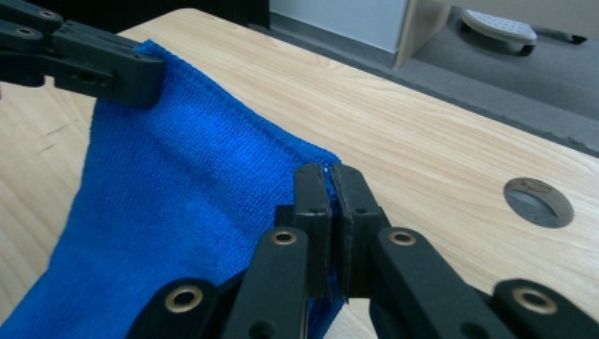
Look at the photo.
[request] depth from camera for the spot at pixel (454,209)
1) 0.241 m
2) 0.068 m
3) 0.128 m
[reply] 1
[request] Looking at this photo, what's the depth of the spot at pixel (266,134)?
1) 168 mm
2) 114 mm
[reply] 2
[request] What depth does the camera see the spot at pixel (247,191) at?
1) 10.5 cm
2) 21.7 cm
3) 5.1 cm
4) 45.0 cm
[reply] 1
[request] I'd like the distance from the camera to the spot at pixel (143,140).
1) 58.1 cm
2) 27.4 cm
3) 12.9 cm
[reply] 3
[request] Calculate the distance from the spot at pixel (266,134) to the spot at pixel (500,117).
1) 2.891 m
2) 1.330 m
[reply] 2
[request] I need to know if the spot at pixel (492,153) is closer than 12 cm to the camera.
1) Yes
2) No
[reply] 2
